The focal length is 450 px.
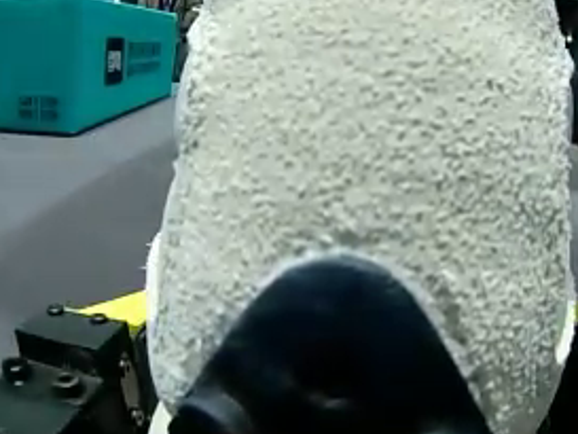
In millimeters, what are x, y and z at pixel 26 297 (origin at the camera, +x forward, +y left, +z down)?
(158, 106, 37)

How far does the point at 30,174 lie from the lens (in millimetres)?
296

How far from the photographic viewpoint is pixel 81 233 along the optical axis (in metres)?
0.217

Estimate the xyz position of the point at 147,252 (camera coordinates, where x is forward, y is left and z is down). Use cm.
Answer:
(20.7, 6.8, 1.9)

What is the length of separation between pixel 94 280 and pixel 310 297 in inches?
5.98

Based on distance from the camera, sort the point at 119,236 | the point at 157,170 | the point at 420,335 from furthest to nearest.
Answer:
the point at 157,170, the point at 119,236, the point at 420,335

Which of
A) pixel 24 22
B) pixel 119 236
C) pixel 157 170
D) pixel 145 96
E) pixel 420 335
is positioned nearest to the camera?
pixel 420 335

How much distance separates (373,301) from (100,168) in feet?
1.048

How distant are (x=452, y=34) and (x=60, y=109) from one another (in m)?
0.438

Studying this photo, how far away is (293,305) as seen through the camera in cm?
5.4

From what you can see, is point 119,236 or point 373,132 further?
point 119,236

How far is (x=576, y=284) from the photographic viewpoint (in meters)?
0.180

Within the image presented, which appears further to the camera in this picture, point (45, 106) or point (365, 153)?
point (45, 106)

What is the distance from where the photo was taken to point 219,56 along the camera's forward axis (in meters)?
0.061

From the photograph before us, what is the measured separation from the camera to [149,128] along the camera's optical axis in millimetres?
481

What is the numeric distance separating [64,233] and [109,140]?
21.8 cm

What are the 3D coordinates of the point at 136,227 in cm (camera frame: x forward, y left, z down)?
(23.2, 8.2, 0.8)

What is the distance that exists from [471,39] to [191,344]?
0.187 feet

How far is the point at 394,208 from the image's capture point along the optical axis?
5.5 cm

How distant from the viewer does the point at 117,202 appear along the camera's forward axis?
265 millimetres

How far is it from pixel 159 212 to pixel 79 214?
0.160 feet

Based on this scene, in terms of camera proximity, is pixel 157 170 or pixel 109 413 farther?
pixel 157 170

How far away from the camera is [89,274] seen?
18.2 cm
